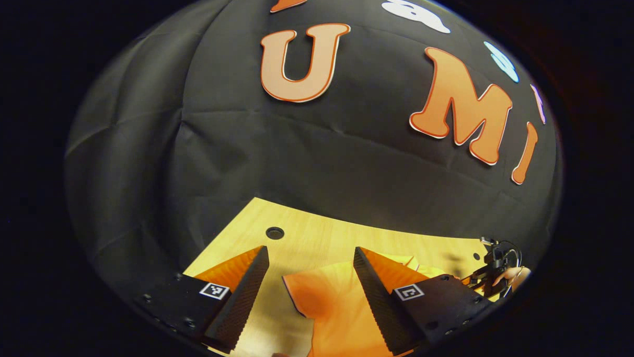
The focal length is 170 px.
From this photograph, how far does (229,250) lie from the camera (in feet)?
1.174

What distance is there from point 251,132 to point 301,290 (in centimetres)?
53.7

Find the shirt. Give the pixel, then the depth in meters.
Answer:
(338, 307), 0.265 meters

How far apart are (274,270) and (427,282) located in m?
0.372

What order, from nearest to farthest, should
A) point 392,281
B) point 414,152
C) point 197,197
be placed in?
point 392,281
point 414,152
point 197,197

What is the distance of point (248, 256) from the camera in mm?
121

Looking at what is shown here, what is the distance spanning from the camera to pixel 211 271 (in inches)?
3.39

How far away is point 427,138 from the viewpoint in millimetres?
365

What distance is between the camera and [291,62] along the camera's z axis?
366 mm

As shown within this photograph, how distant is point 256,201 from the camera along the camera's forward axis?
0.586 meters

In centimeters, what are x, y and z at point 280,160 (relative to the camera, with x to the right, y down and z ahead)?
(-11.9, -6.7, 53.2)

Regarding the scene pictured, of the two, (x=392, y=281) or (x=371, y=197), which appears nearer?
(x=392, y=281)

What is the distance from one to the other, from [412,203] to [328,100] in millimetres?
444

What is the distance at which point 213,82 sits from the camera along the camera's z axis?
38.9cm

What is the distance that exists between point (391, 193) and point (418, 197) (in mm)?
101

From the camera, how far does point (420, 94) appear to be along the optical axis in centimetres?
31.3

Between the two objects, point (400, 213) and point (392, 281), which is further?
point (400, 213)

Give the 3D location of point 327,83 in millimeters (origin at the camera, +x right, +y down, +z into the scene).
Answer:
(31, -283, 375)
